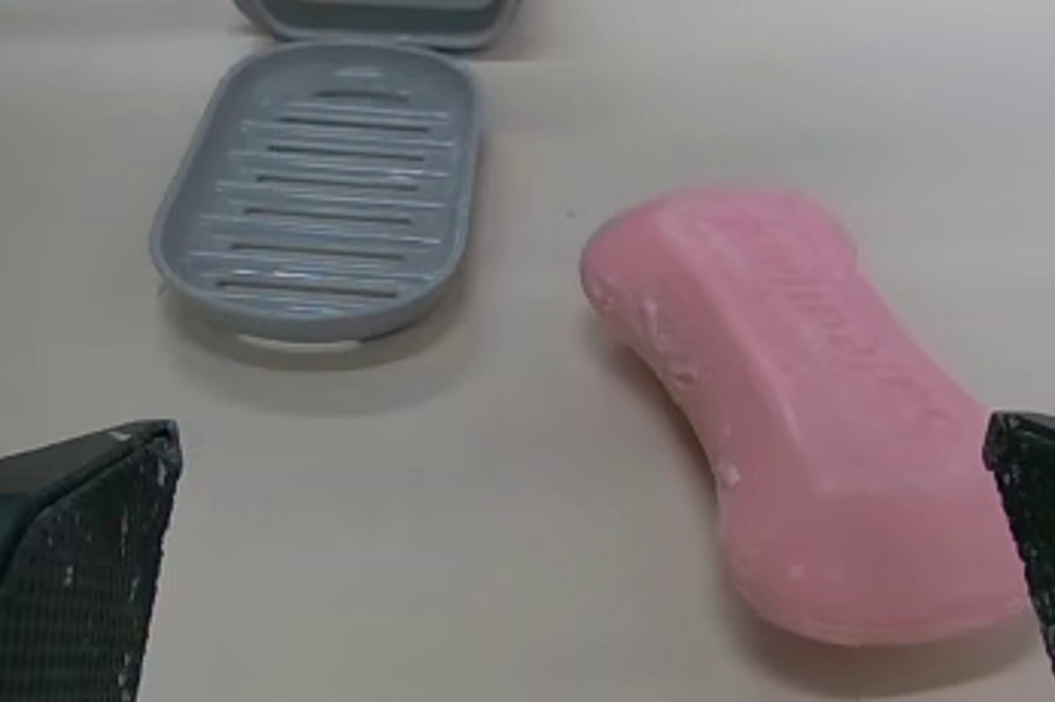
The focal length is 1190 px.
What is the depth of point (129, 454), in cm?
9.1
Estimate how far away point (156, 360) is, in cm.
20.5
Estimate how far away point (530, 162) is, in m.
0.251
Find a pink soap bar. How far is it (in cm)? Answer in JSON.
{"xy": [868, 536], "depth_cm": 15.0}
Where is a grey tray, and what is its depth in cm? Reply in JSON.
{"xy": [311, 220], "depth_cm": 22.9}
